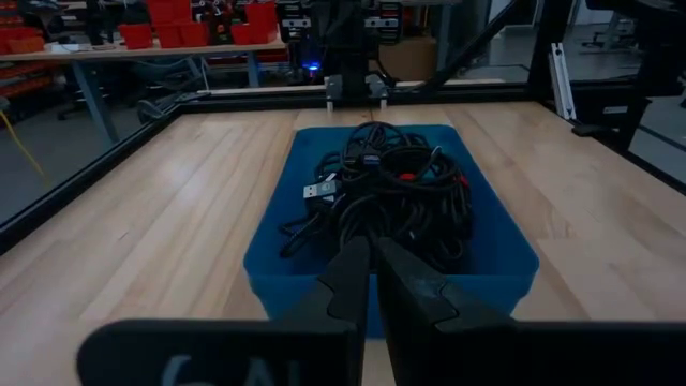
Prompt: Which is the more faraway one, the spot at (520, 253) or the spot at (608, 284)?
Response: The spot at (608, 284)

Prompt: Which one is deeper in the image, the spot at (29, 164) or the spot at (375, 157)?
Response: The spot at (29, 164)

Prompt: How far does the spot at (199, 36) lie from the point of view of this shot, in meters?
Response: ~2.1 m

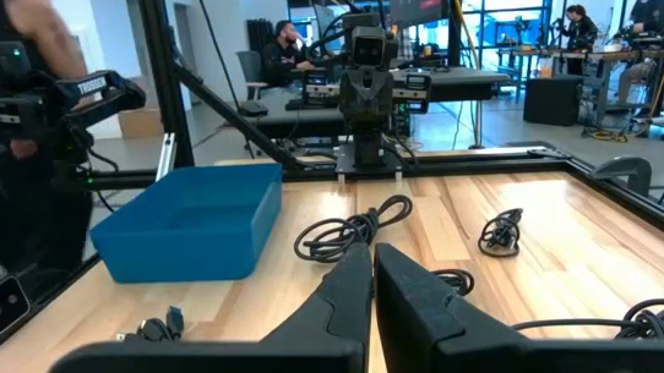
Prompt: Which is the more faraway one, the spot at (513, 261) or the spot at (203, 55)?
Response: The spot at (203, 55)

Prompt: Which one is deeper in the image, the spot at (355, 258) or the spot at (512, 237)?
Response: The spot at (512, 237)

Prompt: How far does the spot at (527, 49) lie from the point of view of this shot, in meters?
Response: ~5.0 m

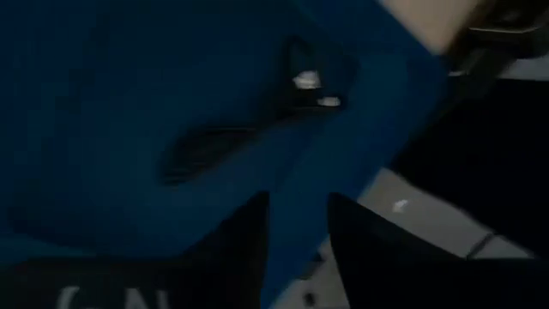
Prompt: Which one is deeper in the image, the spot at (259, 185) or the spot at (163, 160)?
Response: The spot at (259, 185)

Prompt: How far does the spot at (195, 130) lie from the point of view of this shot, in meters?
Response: ~0.2 m

